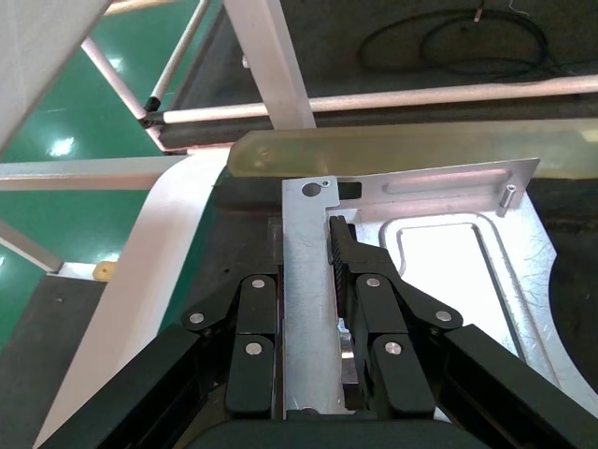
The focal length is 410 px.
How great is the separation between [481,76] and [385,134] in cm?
71.4

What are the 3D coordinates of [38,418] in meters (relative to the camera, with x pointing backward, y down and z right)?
(-0.639, 0.317, -0.425)

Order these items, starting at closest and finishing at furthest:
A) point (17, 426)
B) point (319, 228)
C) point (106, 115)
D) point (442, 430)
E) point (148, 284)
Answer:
1. point (442, 430)
2. point (319, 228)
3. point (148, 284)
4. point (17, 426)
5. point (106, 115)

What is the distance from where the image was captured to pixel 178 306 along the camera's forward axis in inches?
9.23

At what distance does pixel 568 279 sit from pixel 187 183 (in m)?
0.270

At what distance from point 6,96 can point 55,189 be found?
16.09 inches

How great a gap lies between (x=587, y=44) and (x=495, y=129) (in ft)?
2.630

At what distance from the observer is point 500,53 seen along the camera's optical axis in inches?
34.36

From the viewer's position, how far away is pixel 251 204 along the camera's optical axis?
10.04 inches

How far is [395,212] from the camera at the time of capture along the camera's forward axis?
0.206 metres

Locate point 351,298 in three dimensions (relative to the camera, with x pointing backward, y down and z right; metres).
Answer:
(-0.126, 0.023, 0.016)

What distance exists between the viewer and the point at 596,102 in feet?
2.382

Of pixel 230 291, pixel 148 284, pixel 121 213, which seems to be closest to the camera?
pixel 230 291

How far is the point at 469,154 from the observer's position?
9.36 inches

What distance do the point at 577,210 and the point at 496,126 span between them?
0.068 m

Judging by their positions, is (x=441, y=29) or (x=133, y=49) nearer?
(x=441, y=29)

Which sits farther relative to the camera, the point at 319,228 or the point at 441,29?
the point at 441,29

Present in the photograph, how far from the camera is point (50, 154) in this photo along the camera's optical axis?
1445mm

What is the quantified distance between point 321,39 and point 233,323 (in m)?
1.069

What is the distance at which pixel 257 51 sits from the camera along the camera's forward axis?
1.017 ft

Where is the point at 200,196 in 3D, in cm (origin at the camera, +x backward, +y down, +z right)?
(-32.5, -2.2, -8.0)

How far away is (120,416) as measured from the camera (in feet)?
0.247

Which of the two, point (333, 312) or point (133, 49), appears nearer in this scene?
point (333, 312)
